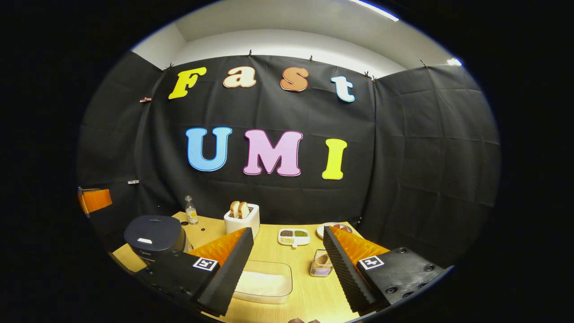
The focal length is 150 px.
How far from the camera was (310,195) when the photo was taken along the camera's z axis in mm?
919

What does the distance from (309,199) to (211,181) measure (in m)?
0.65

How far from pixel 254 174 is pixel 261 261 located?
22.24 inches

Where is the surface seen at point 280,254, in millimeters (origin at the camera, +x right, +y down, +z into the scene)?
(-30, 427, 502)

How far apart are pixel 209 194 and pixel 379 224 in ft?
4.05

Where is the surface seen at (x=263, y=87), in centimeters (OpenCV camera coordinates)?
(-16.2, -60.5, 84.1)

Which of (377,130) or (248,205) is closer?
(248,205)

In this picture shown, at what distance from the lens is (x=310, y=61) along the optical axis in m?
0.92

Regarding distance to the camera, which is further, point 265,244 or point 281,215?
point 281,215

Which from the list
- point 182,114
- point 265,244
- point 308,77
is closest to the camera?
point 265,244

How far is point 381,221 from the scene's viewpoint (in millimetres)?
832

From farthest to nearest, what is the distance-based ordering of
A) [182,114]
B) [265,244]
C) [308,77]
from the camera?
[308,77], [182,114], [265,244]

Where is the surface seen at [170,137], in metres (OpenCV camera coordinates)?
(-0.802, -0.221, 0.730)

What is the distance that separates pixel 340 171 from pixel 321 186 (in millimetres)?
186

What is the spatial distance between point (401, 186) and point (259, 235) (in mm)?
970

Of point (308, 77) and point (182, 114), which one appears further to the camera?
point (308, 77)

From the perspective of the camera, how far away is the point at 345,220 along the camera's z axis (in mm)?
969

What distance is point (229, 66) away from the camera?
0.79 meters

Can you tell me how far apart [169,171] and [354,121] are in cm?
139.6

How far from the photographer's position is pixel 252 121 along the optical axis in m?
0.84

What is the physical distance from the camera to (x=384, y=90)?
93.1 cm

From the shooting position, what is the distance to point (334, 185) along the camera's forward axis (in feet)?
3.11

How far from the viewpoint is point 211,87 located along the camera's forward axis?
0.77 meters
